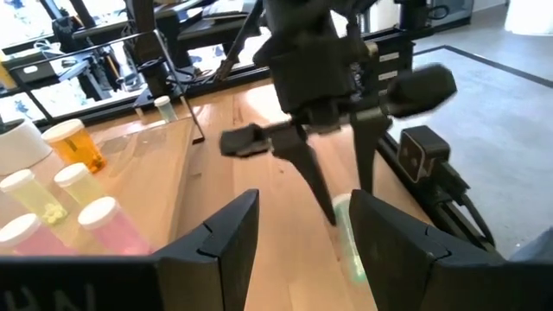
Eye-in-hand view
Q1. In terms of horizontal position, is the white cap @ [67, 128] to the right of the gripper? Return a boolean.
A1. False

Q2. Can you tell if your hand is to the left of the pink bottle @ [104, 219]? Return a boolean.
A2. False

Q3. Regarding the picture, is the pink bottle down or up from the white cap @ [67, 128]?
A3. Down

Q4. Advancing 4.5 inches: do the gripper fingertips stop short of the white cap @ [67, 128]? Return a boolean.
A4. True

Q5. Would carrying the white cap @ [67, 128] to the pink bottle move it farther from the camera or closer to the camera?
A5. Closer

